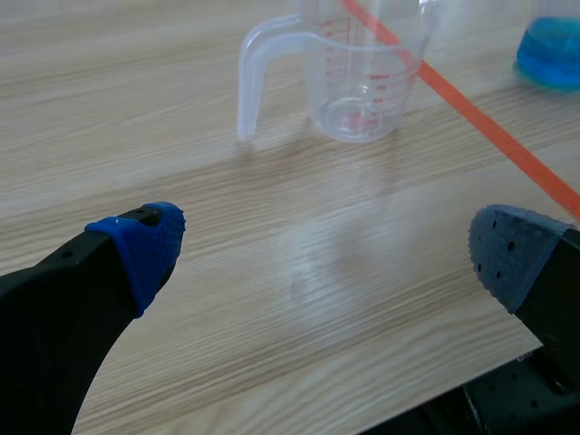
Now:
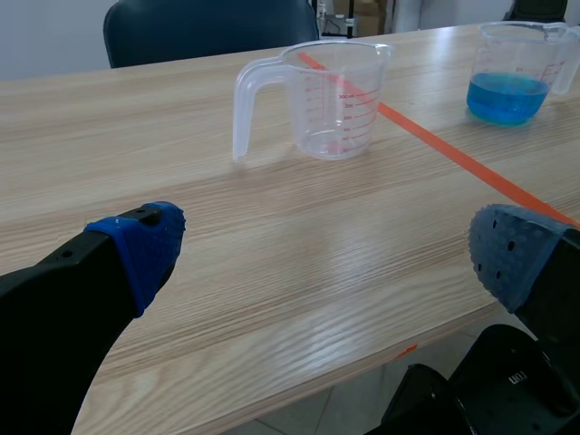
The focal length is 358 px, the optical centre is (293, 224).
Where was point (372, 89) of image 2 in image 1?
[411, 64]
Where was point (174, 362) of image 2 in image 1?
[185, 419]
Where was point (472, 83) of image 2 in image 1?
[527, 33]
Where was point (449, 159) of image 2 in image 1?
[491, 142]
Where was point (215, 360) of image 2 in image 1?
[228, 418]
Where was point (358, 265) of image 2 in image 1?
[382, 295]
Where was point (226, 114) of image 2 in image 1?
[228, 67]
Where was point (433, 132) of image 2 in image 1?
[473, 101]
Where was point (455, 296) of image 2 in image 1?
[487, 342]
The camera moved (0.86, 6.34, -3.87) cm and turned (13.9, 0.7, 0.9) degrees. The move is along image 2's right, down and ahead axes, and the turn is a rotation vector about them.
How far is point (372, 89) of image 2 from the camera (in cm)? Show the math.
In image 1: (411, 64)
Lens distortion: small
Corrected for the turn = (411, 64) rotated by (-13.9, -0.7, -0.9) degrees = (396, 158)
Shift in y = 158 - 89 = 69 px
Pixels from centre = 158 - 224 = -66 px
Depth = (focal length · move down - pixels from centre · move ahead) / shift = (358 · 6.34 - (-66) · (-3.87)) / 69 = (2269.72 - 255.42) / 69 = 2014.3 / 69 = 29.2 cm
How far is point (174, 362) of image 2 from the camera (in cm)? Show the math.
In image 1: (185, 419)
Lens distortion: small
Corrected for the turn = (185, 419) rotated by (-13.9, -0.7, -0.9) degrees = (163, 555)
Shift in y = 555 - 362 = 193 px
Pixels from centre = 555 - 224 = 331 px
Depth = (focal length · move down - pixels from centre · move ahead) / shift = (358 · 6.34 - 331 · (-3.87)) / 193 = (2269.72 - (-1280.97)) / 193 = 3550.69 / 193 = 18.4 cm
